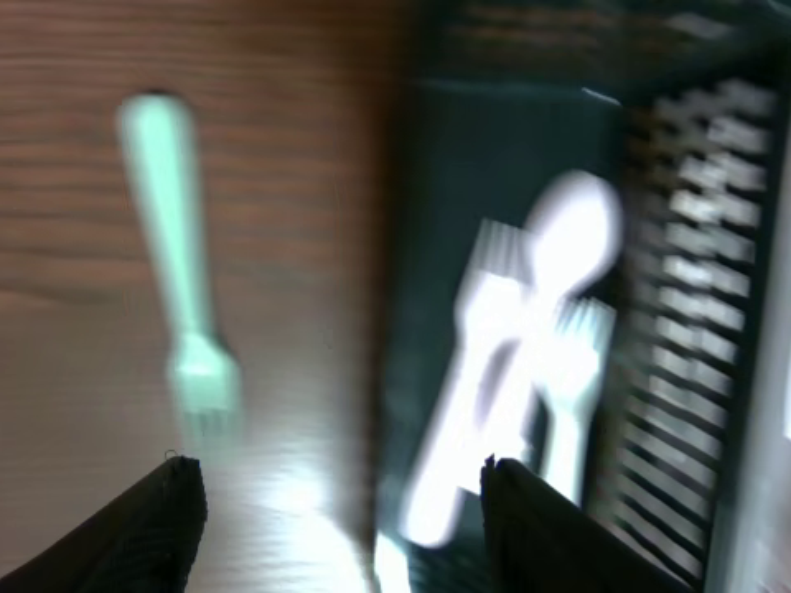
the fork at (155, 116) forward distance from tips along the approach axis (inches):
6.3
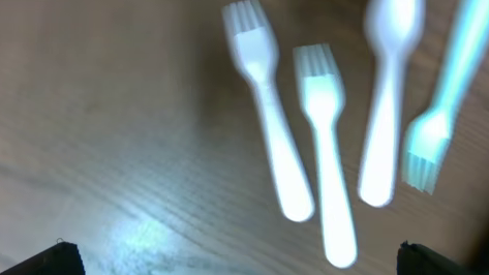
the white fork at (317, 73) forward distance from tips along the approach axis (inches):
6.5
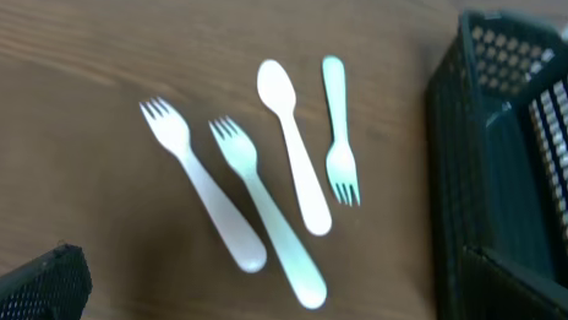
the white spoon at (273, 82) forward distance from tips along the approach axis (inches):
10.8
